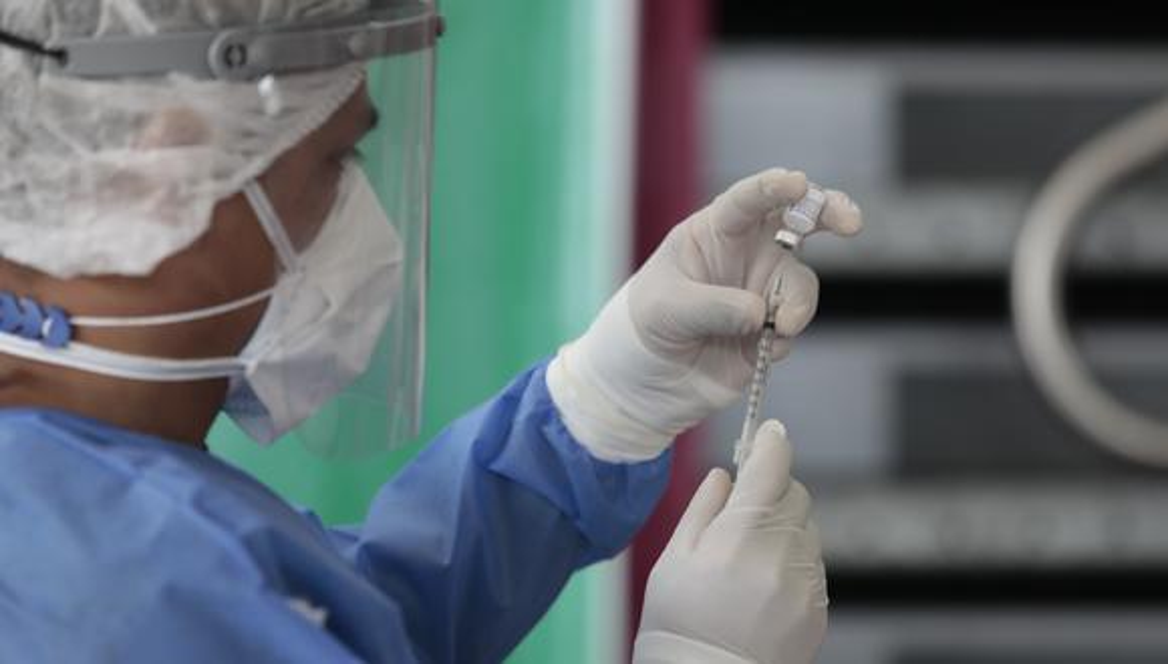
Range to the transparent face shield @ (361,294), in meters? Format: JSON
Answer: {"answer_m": 1.56}
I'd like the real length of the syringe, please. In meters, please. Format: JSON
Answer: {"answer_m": 0.14}
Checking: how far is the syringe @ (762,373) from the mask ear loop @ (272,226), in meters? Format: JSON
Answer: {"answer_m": 0.25}
